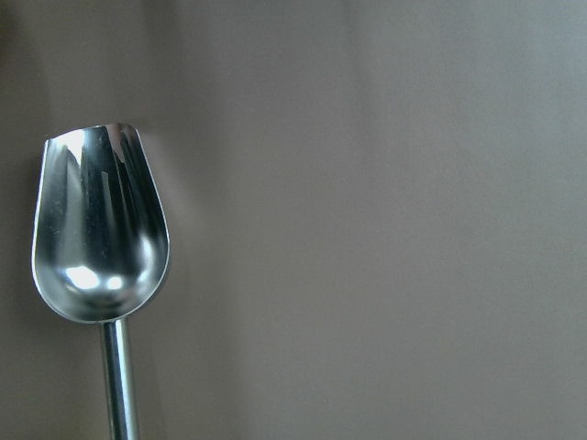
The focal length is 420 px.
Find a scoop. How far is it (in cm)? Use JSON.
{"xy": [101, 238], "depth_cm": 31.4}
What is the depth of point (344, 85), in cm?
33.3
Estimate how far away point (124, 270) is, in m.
0.31
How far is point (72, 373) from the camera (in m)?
0.34
